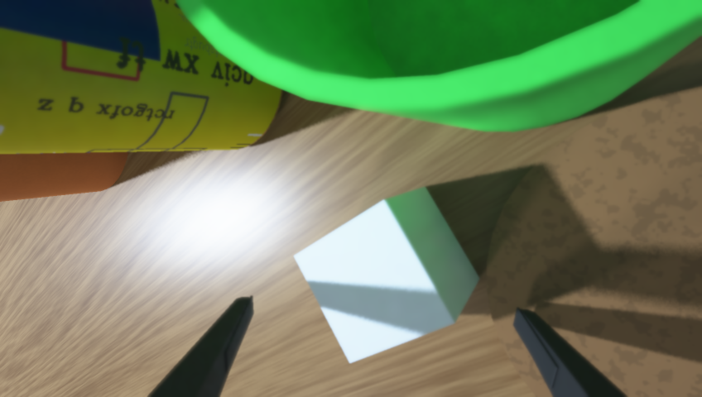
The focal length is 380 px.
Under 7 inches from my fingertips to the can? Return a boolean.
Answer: True
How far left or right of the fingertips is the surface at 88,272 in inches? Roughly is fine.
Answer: Left 7 inches
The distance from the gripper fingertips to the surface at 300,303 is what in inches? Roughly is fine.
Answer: Around 2 inches
